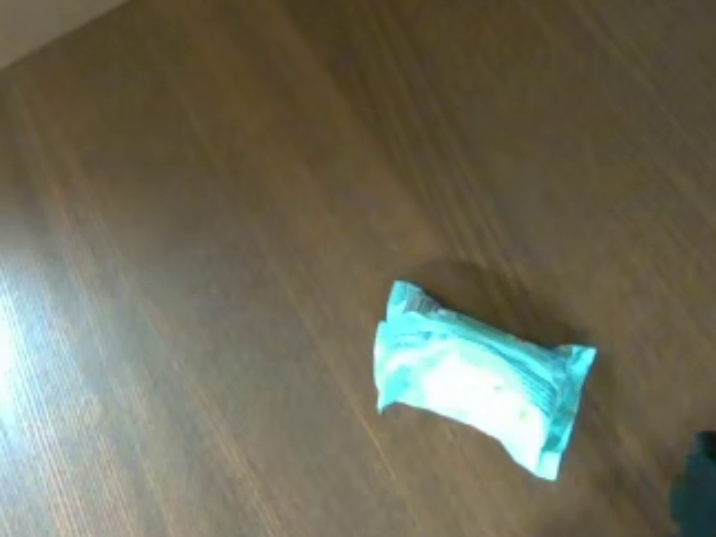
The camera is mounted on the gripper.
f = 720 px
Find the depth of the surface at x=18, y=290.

About 18.5 inches.

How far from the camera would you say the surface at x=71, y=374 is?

About 17.7 inches.

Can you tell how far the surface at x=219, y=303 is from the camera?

About 18.0 inches.

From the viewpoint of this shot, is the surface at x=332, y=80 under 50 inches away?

Yes.

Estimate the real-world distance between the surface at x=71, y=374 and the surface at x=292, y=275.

About 6.0 inches.

